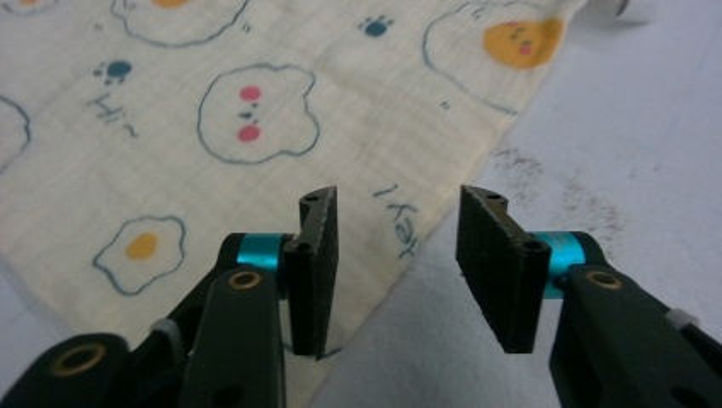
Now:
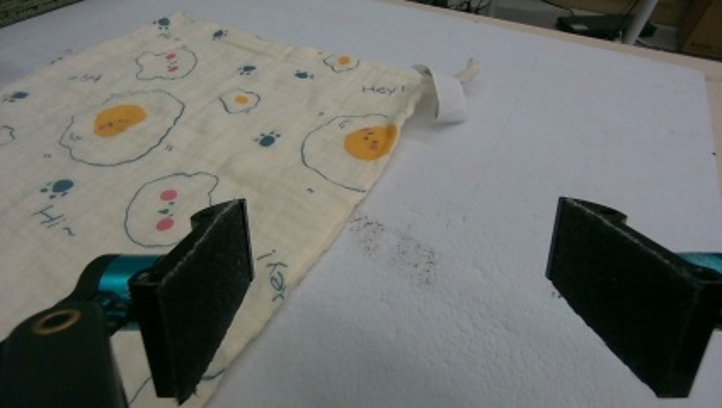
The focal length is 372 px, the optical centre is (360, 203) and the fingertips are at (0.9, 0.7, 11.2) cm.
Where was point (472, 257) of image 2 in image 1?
[673, 226]
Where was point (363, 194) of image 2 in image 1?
[514, 117]
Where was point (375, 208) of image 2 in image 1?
[528, 138]
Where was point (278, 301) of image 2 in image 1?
[406, 259]
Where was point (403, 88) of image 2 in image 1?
out of view
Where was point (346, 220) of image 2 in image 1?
[490, 152]
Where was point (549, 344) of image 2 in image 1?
out of view
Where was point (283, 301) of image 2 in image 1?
[412, 260]
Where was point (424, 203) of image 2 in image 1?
[599, 138]
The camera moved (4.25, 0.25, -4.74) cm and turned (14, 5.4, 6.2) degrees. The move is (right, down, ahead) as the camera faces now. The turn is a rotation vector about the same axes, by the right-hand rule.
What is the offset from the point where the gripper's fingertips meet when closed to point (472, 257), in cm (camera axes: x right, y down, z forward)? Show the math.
In image 1: (673, 226)
Lens distortion: small
With the camera's turn undone = (673, 226) rotated by (-14, -5.4, -6.2) degrees = (632, 284)
Disparity in x = 632 − 472 = 160 px
Pixels from centre = 632 − 360 = 272 px
Depth = (focal length × move right − pixels from centre × move ahead) / disparity = (372 × 4.25 − 272 × (-4.74)) / 160 = (1581 − (-1289.28)) / 160 = 2870.28 / 160 = 17.9 cm
Right of the camera = (x − centre x) × depth / focal length = (472 − 360) × 17.9 / 372 = 5.4 cm
Down from the camera = (y − centre y) × depth / focal length = (257 − 203) × 17.9 / 372 = 2.6 cm
Offset = (right, down, depth) − fingertips = (5.4, 2.6, 17.9) − (0.9, 0.7, 11.2) = (4.5, 1.9, 6.7) cm
Between the fingers? no
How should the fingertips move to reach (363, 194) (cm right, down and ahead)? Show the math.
In image 1: (514, 117)
Lens distortion: small
With the camera's turn undone = (514, 117) rotated by (-14, -5.4, -6.2) degrees = (466, 197)
Disparity in x = 466 − 363 = 103 px
Pixels from centre = 466 − 360 = 106 px
Depth = (focal length × move right − pixels from centre × move ahead) / disparity = (372 × 4.25 − 106 × (-4.74)) / 103 = (1581 − (-502.44)) / 103 = 2083.44 / 103 = 20.2 cm
Right of the camera = (x − centre x) × depth / focal length = (363 − 360) × 20.2 / 372 = 0.2 cm
Down from the camera = (y − centre y) × depth / focal length = (194 − 203) × 20.2 / 372 = -0.5 cm
Offset = (right, down, depth) − fingertips = (0.2, -0.5, 20.2) − (0.9, 0.7, 11.2) = (-0.7, -1.2, 9.0) cm
Between the fingers? no
